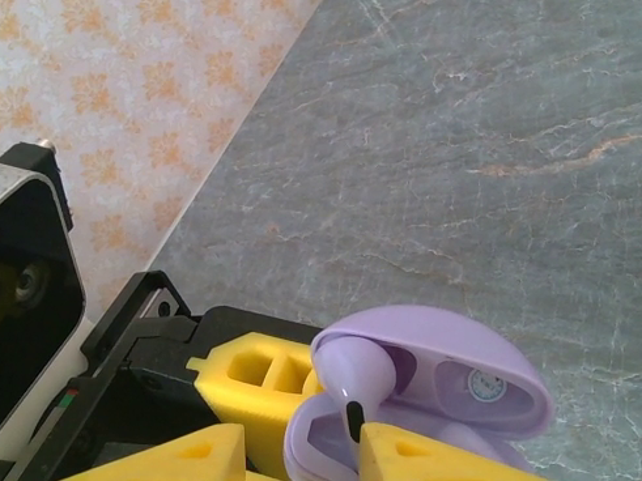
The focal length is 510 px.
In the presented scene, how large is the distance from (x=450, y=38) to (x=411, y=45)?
47 millimetres

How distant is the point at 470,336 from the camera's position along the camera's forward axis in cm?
9.7

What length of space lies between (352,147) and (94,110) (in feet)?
1.13

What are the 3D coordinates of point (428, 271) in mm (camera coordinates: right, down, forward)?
(88, 26, 424)

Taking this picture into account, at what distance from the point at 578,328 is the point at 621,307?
2.9cm

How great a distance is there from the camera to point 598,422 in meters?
0.31

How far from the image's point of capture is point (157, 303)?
16.0 centimetres

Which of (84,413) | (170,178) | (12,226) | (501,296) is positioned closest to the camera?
(12,226)

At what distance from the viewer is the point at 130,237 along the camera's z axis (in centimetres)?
72.8

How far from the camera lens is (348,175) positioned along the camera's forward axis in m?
0.53

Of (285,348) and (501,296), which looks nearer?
(285,348)

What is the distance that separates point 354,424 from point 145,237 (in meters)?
0.70

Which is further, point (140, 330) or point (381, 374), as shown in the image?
point (140, 330)

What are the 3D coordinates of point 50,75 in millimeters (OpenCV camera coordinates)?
(-324, -198, 602)

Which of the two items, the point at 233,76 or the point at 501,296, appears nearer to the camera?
the point at 501,296

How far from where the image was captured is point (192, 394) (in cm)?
12.0

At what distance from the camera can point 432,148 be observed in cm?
48.4

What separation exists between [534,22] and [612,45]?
0.274ft

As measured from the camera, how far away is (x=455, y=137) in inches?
18.68

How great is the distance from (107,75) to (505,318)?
558 millimetres

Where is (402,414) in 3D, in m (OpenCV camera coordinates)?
(0.016, 0.035, 0.103)

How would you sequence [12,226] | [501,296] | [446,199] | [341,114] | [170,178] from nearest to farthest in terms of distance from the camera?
[12,226] < [501,296] < [446,199] < [341,114] < [170,178]

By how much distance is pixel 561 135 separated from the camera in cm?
41.3
